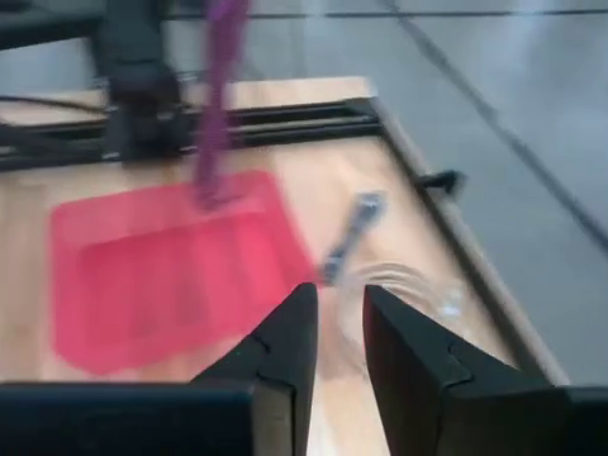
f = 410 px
(1) left or right of the jaws: the red tray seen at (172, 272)
Reply in plain English.
Solution: Left, I think.
(2) In the approach direction, what's the distance between the fingertips and the red tray? Reply in plain English.
Solution: That'd be 342 mm.
